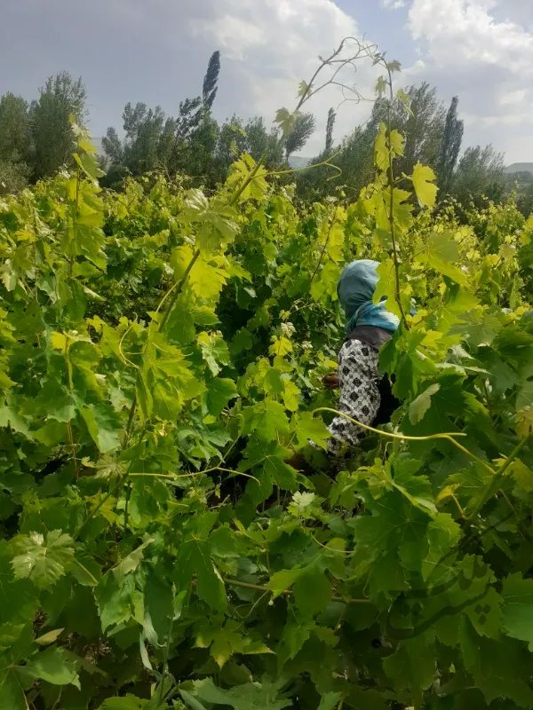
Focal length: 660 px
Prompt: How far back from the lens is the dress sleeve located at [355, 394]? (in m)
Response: 2.210

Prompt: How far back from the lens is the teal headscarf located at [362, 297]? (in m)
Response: 2.503

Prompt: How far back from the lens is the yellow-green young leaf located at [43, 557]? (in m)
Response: 1.170

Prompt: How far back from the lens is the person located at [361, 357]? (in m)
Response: 2.218

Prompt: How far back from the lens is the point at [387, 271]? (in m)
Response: 1.381

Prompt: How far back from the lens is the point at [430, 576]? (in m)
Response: 1.153

